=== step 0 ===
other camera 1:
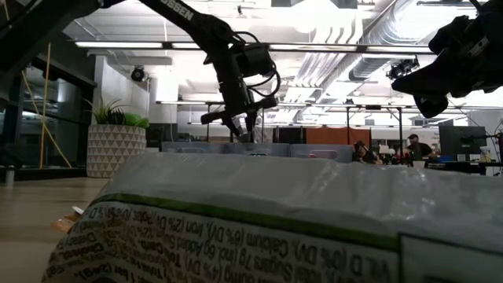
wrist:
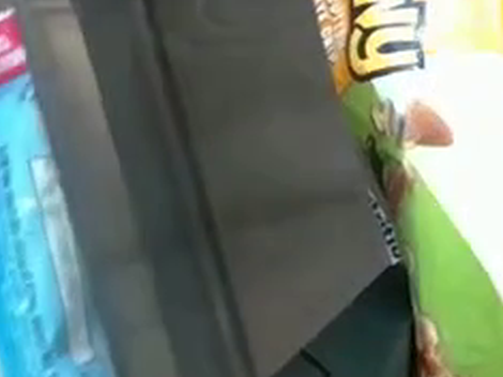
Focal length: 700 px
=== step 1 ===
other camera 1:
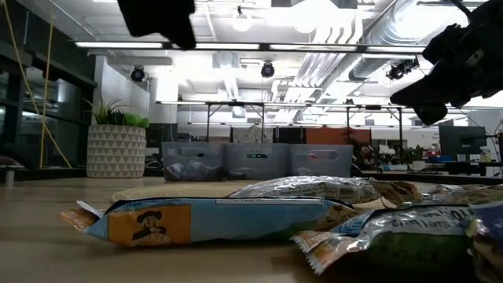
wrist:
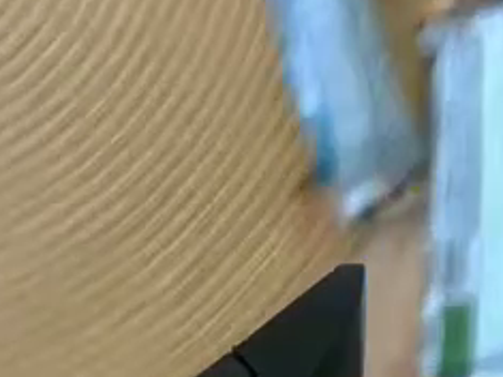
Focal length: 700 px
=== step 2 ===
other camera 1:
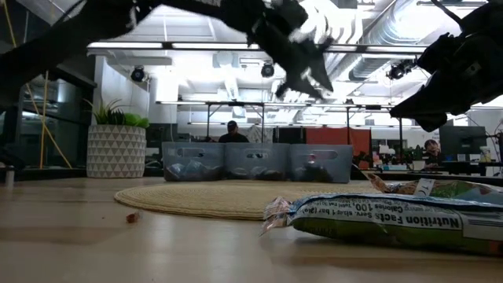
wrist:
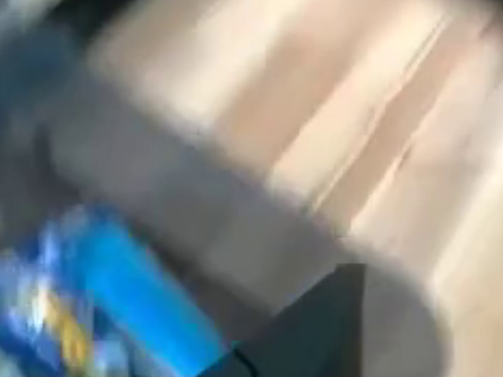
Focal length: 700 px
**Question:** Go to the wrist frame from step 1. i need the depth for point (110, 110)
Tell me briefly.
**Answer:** Looks like 233 millimeters.

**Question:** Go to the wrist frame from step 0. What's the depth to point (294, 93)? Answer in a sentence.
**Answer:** I'd say 191 millimeters.

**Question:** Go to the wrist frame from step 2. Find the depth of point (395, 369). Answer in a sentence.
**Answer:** Its depth is about 215 millimeters.

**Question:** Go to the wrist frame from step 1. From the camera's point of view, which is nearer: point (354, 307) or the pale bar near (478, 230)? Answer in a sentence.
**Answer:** Point (354, 307) is closest.

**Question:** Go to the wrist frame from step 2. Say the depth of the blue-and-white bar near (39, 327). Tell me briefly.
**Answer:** Approximately 247 millimeters.

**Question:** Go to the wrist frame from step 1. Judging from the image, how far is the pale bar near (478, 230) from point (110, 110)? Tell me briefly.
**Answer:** roughly 122 millimeters

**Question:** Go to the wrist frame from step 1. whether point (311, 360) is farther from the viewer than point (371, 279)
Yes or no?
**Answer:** no

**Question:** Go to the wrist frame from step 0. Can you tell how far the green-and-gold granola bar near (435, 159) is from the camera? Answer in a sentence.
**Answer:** The green-and-gold granola bar near (435, 159) sits about 79 millimeters away.

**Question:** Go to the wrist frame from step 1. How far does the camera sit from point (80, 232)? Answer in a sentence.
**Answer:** That's 229 millimeters.

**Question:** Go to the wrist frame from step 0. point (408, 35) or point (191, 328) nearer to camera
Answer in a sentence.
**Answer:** That's point (408, 35).

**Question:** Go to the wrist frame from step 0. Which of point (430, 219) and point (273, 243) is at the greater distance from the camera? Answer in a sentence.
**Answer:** Point (273, 243) lies farther out.

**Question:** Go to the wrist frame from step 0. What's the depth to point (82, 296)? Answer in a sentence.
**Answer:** It's roughly 168 millimeters from the lens.

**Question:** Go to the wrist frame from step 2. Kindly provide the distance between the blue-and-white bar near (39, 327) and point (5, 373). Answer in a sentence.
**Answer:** My estimate is 18 millimeters.

